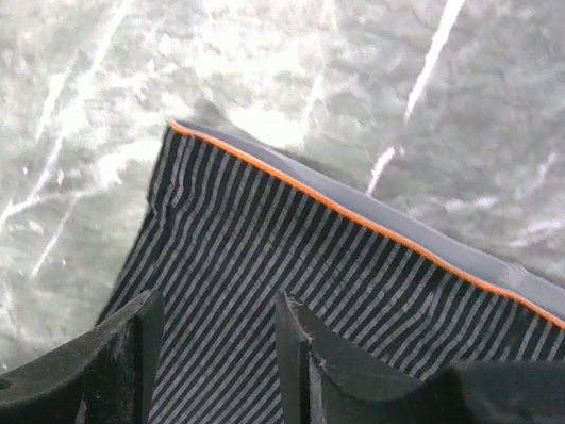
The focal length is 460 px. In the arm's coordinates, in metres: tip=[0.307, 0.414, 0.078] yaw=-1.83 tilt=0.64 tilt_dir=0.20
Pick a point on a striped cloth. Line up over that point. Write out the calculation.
Striped cloth: pixel (243, 240)
Going straight down, the gripper lands at: (268, 245)
Error right in the picture: about -0.012 m
Error up in the picture: about 0.001 m
Picture right, in the arm's axes = (cos(yaw), sin(yaw)) = (cos(-1.83), sin(-1.83)) = (-0.256, -0.967)
Picture up, in the arm's axes = (-sin(yaw), cos(yaw)) = (0.967, -0.256)
Move = error right * picture right + error up * picture up = -0.012 * (-0.256, -0.967) + 0.001 * (0.967, -0.256) = (0.004, 0.011) m
Target = tip + move = (0.307, 0.414) + (0.004, 0.011) = (0.311, 0.425) m
Distance to move = sqrt(0.004^2 + 0.011^2) = 0.012 m
Lined up to begin with (within 0.02 m)? 0.012 < 0.02, so yes
